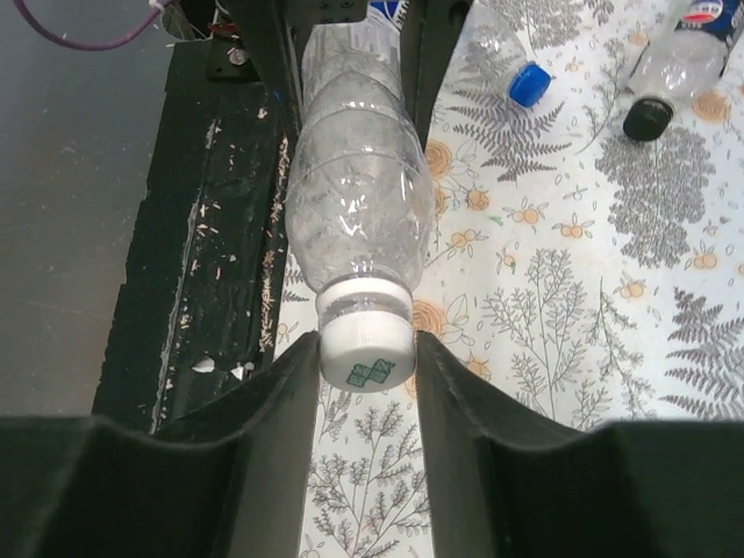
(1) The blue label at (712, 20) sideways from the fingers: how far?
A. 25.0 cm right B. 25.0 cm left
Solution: A. 25.0 cm right
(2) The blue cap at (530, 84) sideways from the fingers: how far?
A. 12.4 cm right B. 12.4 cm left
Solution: A. 12.4 cm right
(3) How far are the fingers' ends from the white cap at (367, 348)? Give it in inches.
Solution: 0.7 in.
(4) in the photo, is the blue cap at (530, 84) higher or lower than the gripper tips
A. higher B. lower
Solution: A. higher
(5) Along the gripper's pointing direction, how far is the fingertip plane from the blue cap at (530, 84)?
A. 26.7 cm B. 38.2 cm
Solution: A. 26.7 cm
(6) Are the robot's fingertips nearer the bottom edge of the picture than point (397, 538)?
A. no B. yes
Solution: A. no
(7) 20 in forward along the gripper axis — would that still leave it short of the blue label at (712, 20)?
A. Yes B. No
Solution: B. No
